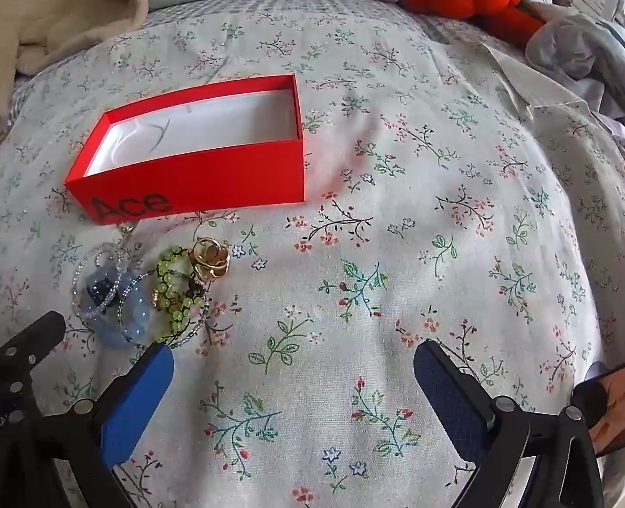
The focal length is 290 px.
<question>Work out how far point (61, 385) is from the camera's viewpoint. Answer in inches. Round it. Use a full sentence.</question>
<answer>The depth of point (61, 385) is 5 inches.</answer>
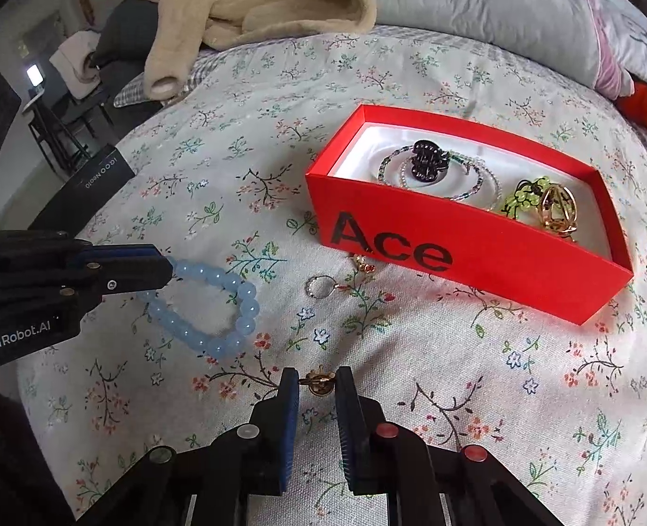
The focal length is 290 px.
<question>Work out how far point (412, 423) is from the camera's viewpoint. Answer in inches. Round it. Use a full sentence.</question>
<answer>The depth of point (412, 423) is 4 inches.</answer>
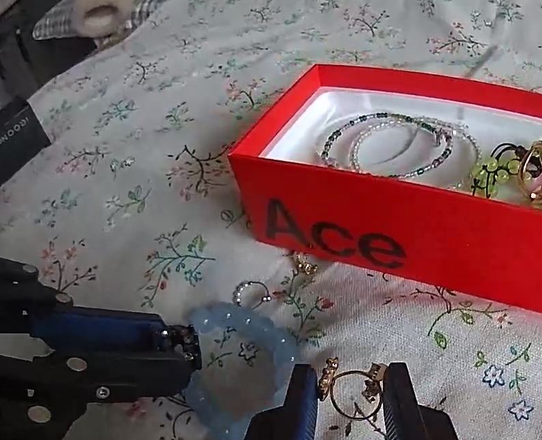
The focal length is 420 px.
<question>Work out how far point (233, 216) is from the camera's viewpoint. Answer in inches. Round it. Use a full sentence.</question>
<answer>The depth of point (233, 216) is 10 inches.</answer>
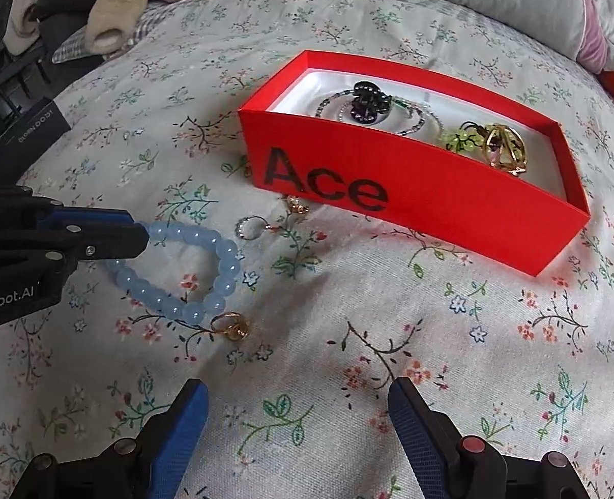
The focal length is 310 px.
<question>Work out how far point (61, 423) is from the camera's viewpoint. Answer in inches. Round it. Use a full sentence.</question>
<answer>The depth of point (61, 423) is 4 inches.</answer>
